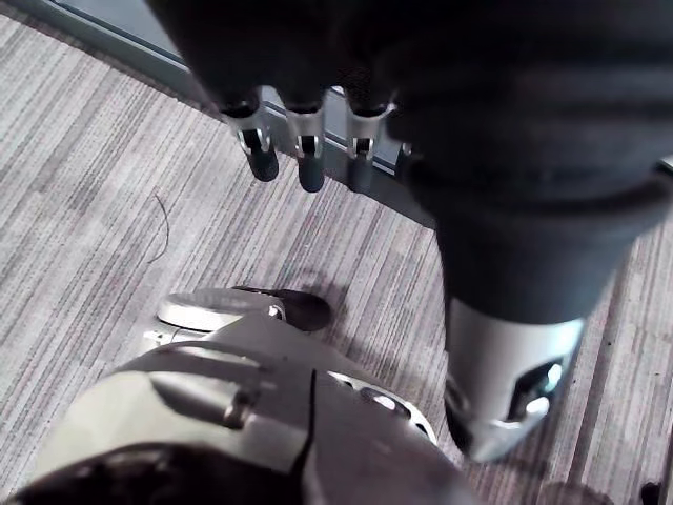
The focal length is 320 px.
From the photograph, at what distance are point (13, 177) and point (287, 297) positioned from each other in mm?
481

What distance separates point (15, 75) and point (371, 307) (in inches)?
28.76

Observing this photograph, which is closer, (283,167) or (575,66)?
(575,66)

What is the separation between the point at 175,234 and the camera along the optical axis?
539 mm

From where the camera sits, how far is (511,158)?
0.253 ft

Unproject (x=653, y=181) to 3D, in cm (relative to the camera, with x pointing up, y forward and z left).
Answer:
(2.0, 7.8, -7.4)

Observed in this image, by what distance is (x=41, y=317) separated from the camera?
49.0 cm

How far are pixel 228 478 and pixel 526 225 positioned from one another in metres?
0.11

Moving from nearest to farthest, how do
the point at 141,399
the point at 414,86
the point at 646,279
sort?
the point at 414,86 → the point at 141,399 → the point at 646,279

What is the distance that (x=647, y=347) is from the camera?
2.184 ft

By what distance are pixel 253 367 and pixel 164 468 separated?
0.167ft

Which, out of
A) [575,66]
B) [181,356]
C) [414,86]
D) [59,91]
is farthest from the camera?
[59,91]

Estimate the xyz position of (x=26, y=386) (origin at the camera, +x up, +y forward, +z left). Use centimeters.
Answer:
(-18.5, 47.5, 48.3)

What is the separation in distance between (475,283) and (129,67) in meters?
0.71

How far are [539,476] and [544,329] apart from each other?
654 mm

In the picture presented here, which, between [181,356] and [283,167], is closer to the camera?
[181,356]

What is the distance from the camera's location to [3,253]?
0.49 metres

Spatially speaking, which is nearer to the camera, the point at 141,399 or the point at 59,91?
the point at 141,399

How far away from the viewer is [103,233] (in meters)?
0.52

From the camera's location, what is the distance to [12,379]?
1.551ft

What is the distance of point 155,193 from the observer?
0.54 meters

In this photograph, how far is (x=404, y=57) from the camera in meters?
0.08

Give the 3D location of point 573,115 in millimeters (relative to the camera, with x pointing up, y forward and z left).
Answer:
(31, 68, -48)
